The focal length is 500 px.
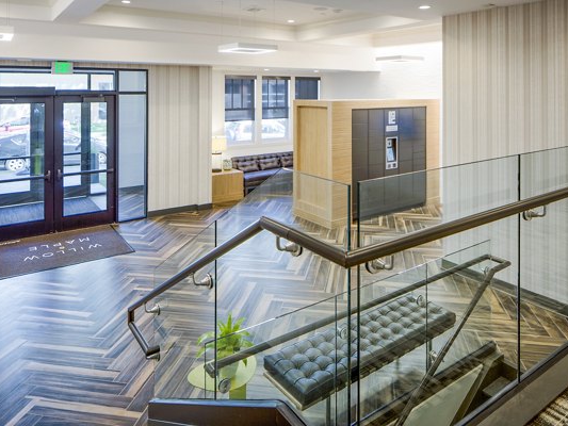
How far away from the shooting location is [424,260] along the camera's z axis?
1.89 metres

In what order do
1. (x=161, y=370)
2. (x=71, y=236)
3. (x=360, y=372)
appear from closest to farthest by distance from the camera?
1. (x=360, y=372)
2. (x=161, y=370)
3. (x=71, y=236)

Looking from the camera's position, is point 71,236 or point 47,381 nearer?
point 47,381

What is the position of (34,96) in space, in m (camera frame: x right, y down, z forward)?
(-4.04, -1.89, 8.21)

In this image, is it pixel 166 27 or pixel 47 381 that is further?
pixel 166 27

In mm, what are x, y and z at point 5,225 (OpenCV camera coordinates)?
(-4500, 198, 8215)

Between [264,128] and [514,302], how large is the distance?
10911 mm

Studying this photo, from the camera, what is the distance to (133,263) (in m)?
7.16

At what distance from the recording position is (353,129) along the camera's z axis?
8.85 metres

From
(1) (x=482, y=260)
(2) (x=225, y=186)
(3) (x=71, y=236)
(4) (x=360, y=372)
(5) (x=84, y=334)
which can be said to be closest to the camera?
(4) (x=360, y=372)

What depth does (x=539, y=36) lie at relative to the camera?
15.5 feet

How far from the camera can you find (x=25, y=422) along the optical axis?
354 centimetres

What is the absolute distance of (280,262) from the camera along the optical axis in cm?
220

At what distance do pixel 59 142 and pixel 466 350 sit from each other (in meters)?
8.18

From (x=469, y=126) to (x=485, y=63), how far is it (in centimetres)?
67

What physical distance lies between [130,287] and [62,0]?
12.3 feet

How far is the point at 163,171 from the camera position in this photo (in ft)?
32.3

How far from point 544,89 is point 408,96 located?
6.49 m

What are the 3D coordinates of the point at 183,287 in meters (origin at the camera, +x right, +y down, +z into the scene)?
(-0.66, 0.49, 3.34)

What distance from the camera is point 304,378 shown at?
1.90 meters

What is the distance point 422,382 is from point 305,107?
25.4 feet

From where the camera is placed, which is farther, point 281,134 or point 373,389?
point 281,134

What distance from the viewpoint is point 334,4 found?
4.86m
